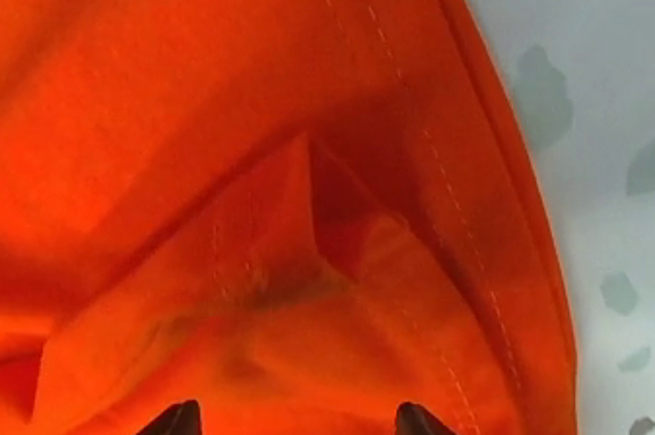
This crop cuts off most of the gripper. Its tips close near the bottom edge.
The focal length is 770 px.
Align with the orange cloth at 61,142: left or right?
left
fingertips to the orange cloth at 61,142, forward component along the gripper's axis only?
approx. 44mm
